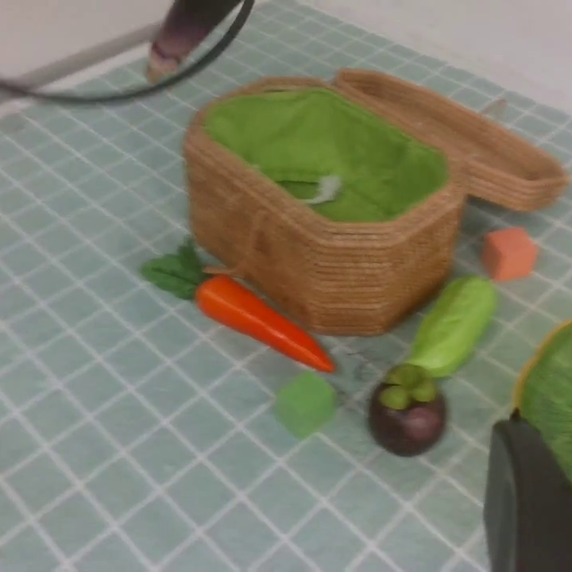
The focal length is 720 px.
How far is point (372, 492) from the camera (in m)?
0.547
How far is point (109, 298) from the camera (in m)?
0.702
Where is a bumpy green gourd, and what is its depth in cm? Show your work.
Location: (455, 322)
Edge pixels: (430, 311), (478, 340)
Apparent size = sqrt((478 - 430)^2 + (340 - 311)^2) = 56 px
Actual size ≈ 4.7 cm
Distance = focal length * actual size / apparent size = 720 * 4.7 / 56 = 60.4 cm
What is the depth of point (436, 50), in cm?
102.1
